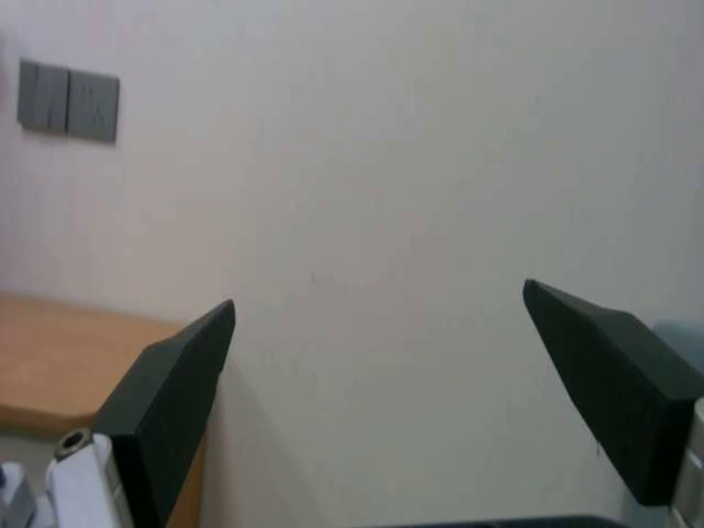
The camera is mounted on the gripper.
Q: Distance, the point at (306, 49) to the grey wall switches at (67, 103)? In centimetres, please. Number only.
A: 45.4
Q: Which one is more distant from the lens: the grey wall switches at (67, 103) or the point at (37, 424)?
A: grey wall switches at (67, 103)
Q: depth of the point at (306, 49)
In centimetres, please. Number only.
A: 64.9
